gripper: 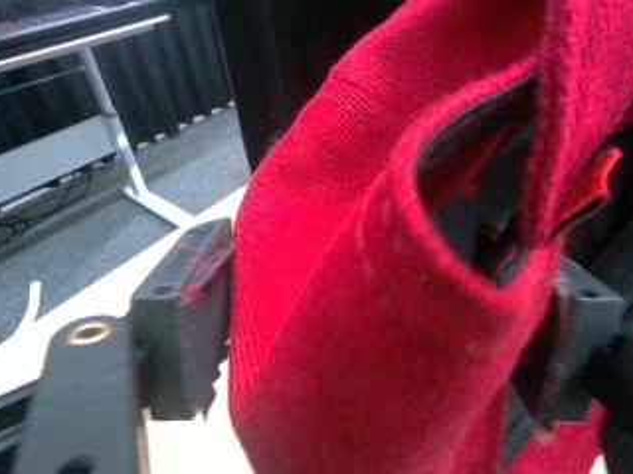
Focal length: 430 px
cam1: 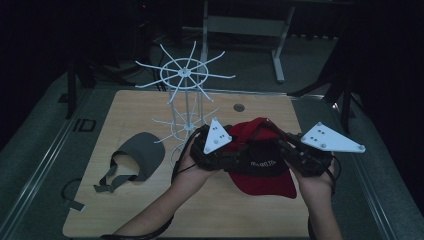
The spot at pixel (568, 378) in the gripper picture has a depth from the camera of 7.5 centimetres.
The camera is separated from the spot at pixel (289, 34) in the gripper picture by 137.4 centimetres.
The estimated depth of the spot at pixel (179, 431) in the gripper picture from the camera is 35.6 centimetres.
